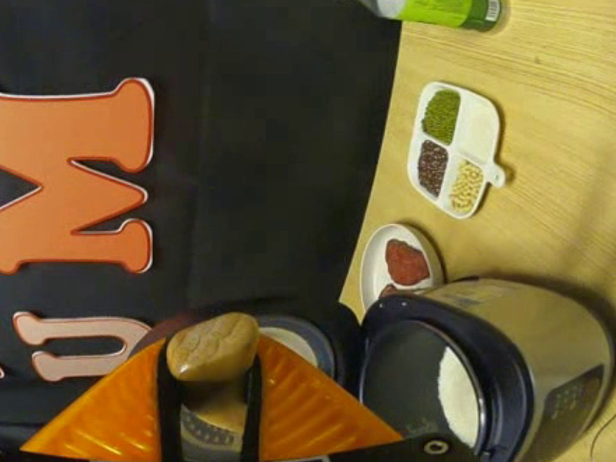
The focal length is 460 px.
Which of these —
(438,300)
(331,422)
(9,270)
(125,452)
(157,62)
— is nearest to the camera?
(125,452)

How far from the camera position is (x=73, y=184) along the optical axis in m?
0.606

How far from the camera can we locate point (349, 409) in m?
0.100

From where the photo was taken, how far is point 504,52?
1.351ft

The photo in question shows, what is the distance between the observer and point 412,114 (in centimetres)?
61.1

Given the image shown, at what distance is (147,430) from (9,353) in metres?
0.940

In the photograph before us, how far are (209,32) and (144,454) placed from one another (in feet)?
1.941

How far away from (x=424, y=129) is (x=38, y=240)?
627 millimetres

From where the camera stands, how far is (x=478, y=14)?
374 millimetres

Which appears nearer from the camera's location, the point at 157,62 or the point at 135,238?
the point at 157,62

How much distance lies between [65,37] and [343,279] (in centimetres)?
71.9

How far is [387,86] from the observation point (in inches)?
26.93

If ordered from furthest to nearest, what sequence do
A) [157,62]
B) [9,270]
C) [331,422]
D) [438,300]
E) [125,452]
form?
[9,270], [157,62], [438,300], [331,422], [125,452]

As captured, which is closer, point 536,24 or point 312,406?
point 312,406

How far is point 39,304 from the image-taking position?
0.724m

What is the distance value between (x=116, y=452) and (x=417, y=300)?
11.64 inches

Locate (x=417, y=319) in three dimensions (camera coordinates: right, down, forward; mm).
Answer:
(89, 82, 346)

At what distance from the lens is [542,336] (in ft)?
0.876

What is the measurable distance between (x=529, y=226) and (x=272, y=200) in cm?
43.9

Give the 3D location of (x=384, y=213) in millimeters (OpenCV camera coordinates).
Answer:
(126, -29, 732)

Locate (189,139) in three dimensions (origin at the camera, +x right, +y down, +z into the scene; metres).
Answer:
(-0.173, -0.152, 0.630)

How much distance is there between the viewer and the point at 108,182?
0.624 metres

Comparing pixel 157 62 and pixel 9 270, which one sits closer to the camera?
pixel 157 62
